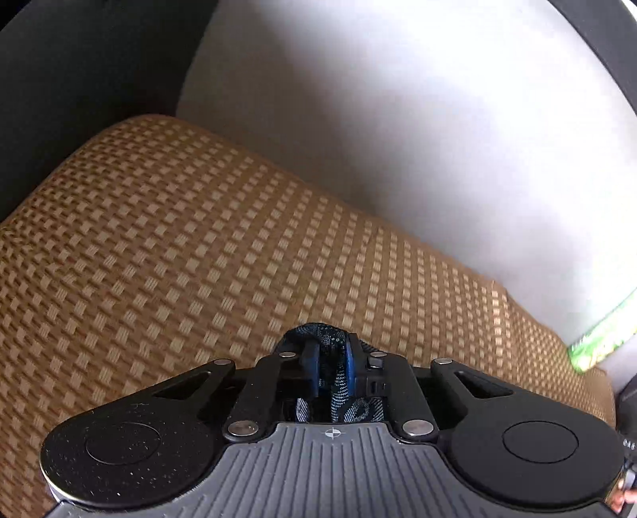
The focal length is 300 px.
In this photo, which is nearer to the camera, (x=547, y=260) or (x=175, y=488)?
(x=175, y=488)

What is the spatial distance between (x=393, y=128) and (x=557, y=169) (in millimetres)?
186

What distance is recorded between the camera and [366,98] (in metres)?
0.24

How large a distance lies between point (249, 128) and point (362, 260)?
18.0cm

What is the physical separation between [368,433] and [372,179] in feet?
0.88

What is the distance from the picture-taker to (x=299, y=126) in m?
0.27

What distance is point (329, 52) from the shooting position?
0.706ft

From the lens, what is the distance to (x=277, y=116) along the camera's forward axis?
26.6 cm

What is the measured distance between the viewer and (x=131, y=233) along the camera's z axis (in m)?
0.19

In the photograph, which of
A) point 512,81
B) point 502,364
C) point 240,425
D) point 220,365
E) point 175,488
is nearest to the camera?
point 175,488

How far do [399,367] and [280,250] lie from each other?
6.76 inches

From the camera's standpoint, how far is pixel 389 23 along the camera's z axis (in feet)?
0.61

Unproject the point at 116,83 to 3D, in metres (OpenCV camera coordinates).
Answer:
(-0.182, -0.165, 0.167)

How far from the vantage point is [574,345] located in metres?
0.38

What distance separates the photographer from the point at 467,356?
276 millimetres

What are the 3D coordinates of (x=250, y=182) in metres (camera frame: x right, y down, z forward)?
(-0.074, -0.088, 0.269)

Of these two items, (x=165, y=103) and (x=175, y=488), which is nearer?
(x=175, y=488)

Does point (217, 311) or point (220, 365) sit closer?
point (220, 365)

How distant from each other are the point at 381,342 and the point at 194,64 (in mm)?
330

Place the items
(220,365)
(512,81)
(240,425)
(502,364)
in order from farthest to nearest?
1. (502,364)
2. (512,81)
3. (220,365)
4. (240,425)

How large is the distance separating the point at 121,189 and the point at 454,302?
348 millimetres

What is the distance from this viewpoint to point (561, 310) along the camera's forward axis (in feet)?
1.11

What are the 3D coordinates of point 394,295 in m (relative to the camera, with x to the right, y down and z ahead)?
(0.063, 0.020, 0.272)
